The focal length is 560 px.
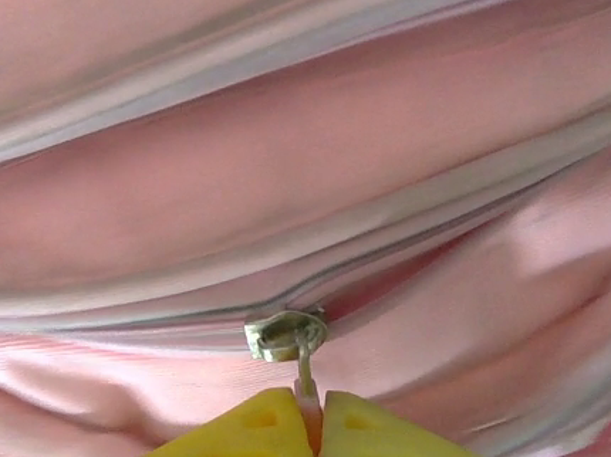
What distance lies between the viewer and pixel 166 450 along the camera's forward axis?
72mm

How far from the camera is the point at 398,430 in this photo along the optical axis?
7.8 cm

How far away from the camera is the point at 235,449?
0.239 ft

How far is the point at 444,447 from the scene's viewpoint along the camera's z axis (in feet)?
0.239

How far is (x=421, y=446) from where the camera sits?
7.3 centimetres
